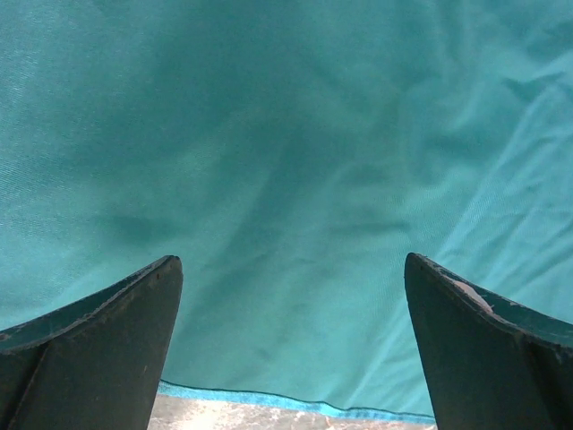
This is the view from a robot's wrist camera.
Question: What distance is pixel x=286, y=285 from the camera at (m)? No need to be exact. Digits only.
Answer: 0.20

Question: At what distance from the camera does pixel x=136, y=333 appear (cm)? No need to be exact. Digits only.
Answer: 11

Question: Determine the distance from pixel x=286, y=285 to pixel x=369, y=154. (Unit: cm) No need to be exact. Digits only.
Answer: 8

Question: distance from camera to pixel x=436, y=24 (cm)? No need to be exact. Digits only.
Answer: 16

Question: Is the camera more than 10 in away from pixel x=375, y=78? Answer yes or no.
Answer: No

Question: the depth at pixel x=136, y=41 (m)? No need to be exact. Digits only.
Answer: 0.13

